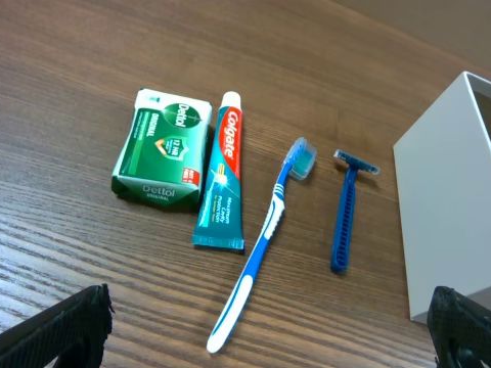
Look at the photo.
The fingertips would come level with the green box @ (159, 169) after a forward move of 12.7 cm.
Compared with the fingertips, the green box @ (159, 169) sits off to the side by 7.4 cm left.
